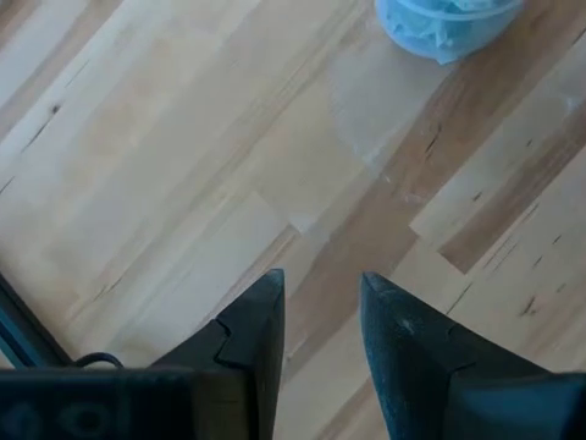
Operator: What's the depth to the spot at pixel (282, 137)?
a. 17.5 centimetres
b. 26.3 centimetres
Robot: b. 26.3 centimetres
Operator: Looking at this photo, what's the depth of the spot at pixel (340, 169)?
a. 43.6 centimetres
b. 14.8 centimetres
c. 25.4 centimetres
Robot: c. 25.4 centimetres
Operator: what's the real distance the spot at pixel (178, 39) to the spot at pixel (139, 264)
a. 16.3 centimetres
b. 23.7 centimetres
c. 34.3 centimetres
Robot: a. 16.3 centimetres
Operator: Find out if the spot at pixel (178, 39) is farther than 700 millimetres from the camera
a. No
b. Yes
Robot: a. No
